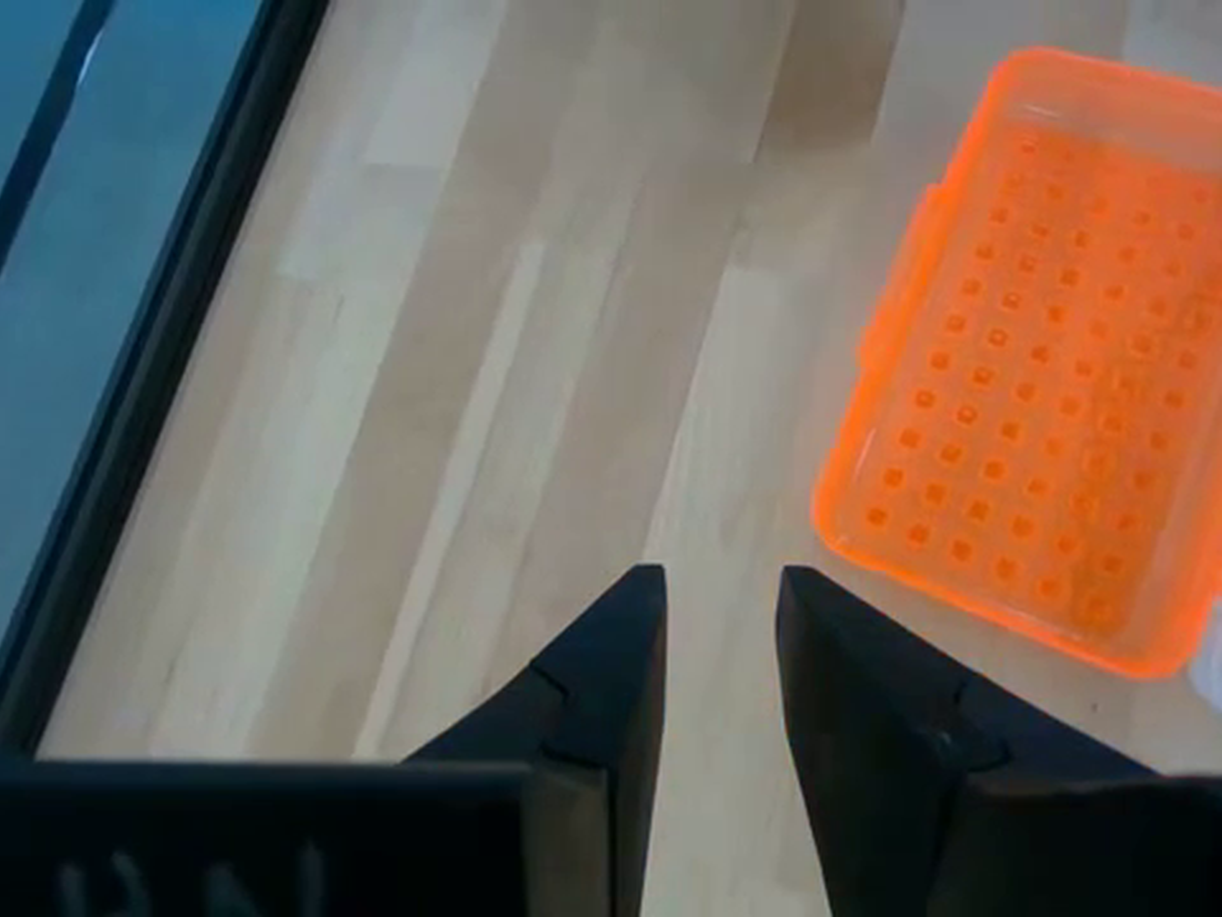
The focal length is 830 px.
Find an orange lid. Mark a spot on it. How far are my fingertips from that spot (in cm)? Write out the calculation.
Where the fingertips would meet: pixel (725, 611), depth: about 11.0 cm
Orange lid: pixel (1085, 345), depth: about 31.8 cm
Ahead = object depth - fingertip depth = 31.8 - 11.0 = 20.8 cm
Right of the fingertips: about 16.0 cm
Down from the fingertips: about -6.6 cm
Straight-line distance = sqrt(ahead^2 + right^2 + down^2) = sqrt(20.8^2 + 16.0^2 + (-6.6)^2) = 27.1 cm
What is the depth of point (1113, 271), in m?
0.322
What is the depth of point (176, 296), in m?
0.383
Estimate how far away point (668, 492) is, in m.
0.340
